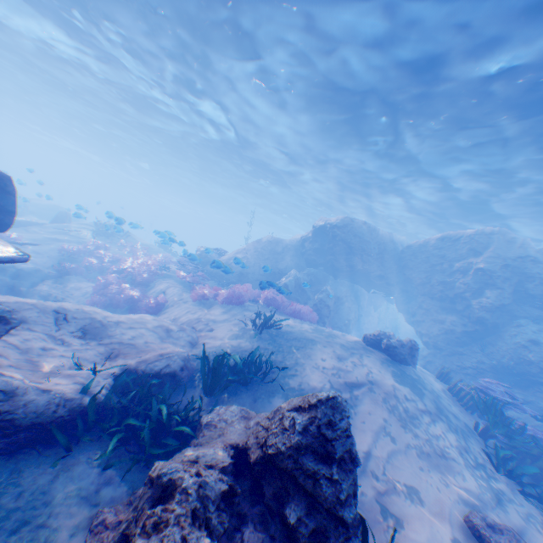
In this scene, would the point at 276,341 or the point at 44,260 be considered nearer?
the point at 276,341

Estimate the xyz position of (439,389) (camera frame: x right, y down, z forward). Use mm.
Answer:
(6071, 4288, 9836)

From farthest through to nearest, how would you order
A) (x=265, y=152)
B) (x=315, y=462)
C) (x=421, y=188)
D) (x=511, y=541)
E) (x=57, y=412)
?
(x=265, y=152) → (x=421, y=188) → (x=511, y=541) → (x=57, y=412) → (x=315, y=462)

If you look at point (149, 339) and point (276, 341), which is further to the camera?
point (276, 341)

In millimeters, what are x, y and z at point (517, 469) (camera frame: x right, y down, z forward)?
(6174, 4962, 6801)

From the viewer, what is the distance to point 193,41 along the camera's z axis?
13.0 meters

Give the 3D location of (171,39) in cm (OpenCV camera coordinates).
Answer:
(-489, -1137, 1330)

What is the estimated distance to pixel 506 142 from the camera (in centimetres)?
1222

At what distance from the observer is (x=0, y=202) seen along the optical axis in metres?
7.23

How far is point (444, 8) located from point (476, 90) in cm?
353

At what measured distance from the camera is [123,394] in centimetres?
503

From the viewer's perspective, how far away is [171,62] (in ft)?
49.2

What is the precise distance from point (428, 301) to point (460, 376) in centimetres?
446

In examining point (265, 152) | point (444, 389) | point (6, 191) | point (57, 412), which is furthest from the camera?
point (265, 152)

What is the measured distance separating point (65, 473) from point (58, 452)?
40 cm

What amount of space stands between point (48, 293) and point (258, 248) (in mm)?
11374

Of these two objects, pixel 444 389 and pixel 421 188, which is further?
pixel 421 188

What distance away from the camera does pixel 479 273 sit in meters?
13.9

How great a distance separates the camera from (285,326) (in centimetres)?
1059

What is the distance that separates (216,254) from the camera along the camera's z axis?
20.2 metres

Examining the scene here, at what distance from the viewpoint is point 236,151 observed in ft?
77.5

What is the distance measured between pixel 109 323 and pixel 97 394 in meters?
3.57

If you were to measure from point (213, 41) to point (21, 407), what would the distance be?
15293mm
